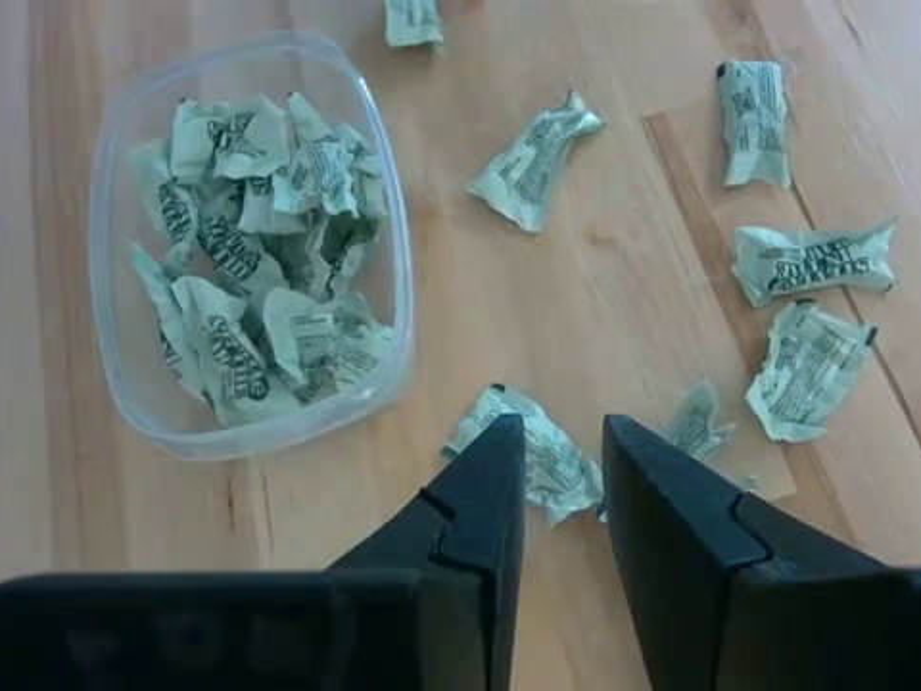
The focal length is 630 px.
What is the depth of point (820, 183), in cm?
23.9
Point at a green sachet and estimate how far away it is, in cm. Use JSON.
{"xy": [816, 344], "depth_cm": 21.4}
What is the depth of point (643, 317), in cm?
22.6
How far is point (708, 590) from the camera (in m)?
0.07
